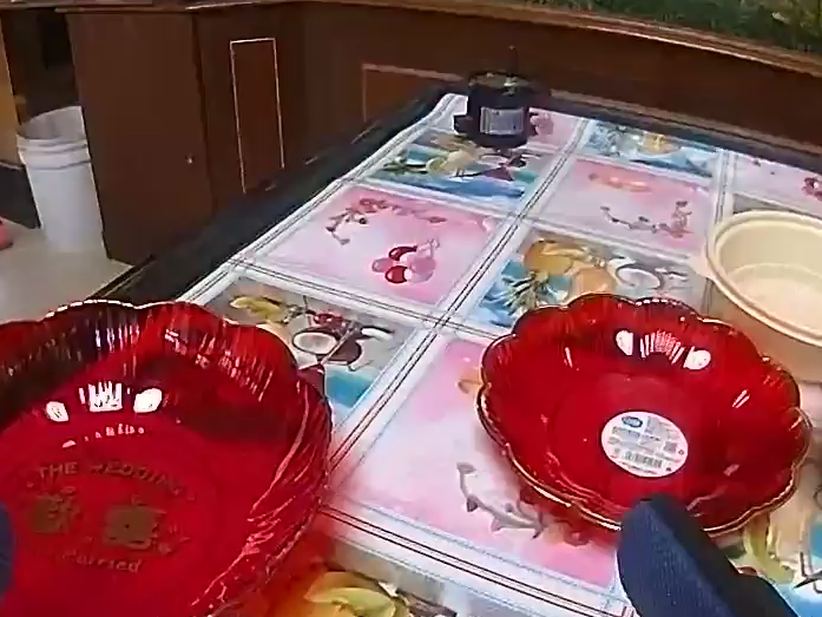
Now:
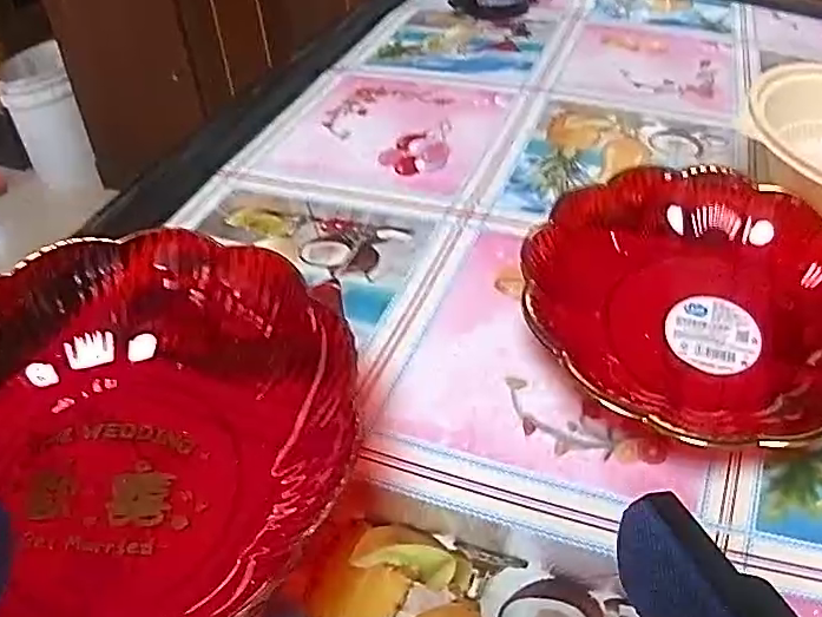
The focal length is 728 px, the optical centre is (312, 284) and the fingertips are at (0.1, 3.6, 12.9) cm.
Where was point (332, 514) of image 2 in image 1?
[294, 556]
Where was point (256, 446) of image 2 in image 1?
[236, 495]
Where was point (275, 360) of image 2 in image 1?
[261, 426]
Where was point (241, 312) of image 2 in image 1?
[239, 379]
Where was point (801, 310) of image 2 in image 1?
[726, 428]
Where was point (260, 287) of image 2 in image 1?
[257, 361]
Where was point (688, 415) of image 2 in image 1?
[612, 508]
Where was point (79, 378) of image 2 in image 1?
[88, 420]
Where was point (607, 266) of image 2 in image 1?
[559, 377]
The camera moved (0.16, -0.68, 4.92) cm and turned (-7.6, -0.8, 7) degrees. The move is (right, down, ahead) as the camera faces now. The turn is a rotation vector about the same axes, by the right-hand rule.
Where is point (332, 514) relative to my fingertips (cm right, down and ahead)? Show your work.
In image 1: (294, 556)
Lens distortion: too large to triangulate
Depth by eye ≈ 23.9 cm
Right of the camera ≈ 0.7 cm
Down from the camera ≈ 7.8 cm
Offset = (right, down, depth) − fingertips = (0.7, 7.8, 23.9) − (0.1, 3.6, 12.9) = (0.6, 4.2, 11.0) cm
Between the fingers? no
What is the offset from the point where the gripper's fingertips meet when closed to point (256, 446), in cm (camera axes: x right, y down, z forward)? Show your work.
In image 1: (236, 495)
Lens distortion: too large to triangulate
Depth by eye ≈ 26.5 cm
Right of the camera = (x − centre x) × depth / focal length = (256 − 312) × 26.5 / 728 = -2.0 cm
Down from the camera = (y − centre y) × depth / focal length = (446 − 284) × 26.5 / 728 = 5.9 cm
Offset = (right, down, depth) − fingertips = (-2.0, 5.9, 26.5) − (0.1, 3.6, 12.9) = (-2.1, 2.3, 13.6) cm
Between the fingers? no
